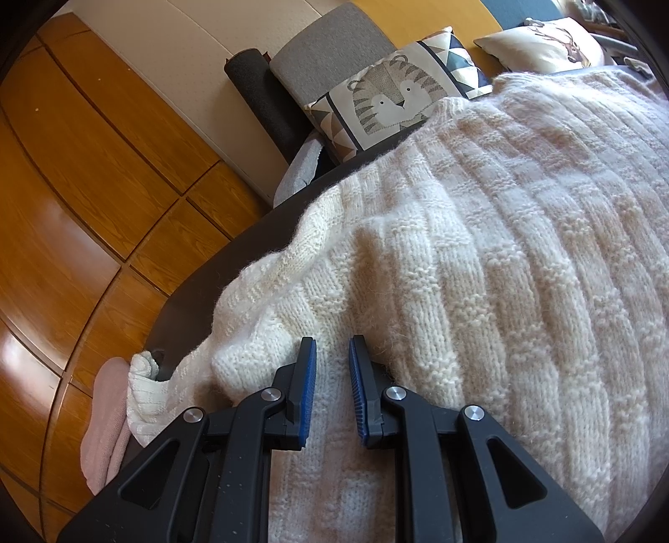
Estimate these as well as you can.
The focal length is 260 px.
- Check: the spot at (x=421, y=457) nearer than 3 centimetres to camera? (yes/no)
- no
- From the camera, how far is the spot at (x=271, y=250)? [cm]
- 29.0 centimetres
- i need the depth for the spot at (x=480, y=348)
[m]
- 0.080 metres
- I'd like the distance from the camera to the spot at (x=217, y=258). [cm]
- 44.2 centimetres
